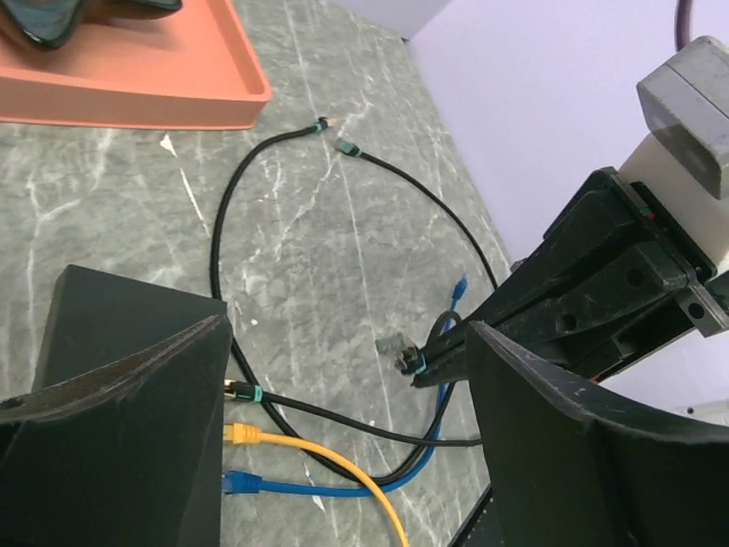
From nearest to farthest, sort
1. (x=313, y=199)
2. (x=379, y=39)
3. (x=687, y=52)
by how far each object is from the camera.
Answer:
(x=687, y=52) < (x=313, y=199) < (x=379, y=39)

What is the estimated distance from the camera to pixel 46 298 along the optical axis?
0.253m

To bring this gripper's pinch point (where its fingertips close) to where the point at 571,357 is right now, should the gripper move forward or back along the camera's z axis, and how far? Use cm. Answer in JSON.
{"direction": "forward", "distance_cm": 6.9}

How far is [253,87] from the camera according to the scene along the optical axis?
1.390 feet

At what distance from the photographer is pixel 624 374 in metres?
0.789

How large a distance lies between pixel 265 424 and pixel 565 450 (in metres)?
0.279

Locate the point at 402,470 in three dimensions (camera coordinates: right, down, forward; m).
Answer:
(0.036, 0.174, 0.399)

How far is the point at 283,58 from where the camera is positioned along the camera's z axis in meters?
0.530

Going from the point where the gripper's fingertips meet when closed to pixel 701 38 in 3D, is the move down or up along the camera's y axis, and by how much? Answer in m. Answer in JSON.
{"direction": "up", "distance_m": 0.095}

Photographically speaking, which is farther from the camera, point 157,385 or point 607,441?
point 157,385

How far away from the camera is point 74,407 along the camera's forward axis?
0.075 metres

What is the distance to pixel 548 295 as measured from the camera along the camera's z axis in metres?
0.201

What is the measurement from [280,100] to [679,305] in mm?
437

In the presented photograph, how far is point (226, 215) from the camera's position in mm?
373

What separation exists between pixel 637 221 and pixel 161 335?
25.5 cm

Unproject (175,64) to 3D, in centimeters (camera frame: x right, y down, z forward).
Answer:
(-16.1, -18.2, 38.0)

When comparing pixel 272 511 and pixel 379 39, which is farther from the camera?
pixel 379 39

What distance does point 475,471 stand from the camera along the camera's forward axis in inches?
18.91

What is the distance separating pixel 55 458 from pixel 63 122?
310mm

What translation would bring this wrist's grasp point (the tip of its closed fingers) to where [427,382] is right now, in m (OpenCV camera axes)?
(0.038, 0.035, 0.073)

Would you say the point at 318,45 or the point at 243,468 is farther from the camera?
the point at 318,45

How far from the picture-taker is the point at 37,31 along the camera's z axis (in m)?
0.256

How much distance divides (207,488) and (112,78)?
0.295 metres

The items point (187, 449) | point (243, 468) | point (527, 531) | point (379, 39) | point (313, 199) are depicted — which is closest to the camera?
point (527, 531)

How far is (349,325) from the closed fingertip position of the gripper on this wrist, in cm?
28.1

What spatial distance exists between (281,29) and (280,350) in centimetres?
42.0

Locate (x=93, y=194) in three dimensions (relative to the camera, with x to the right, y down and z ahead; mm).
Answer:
(-181, -55, 298)
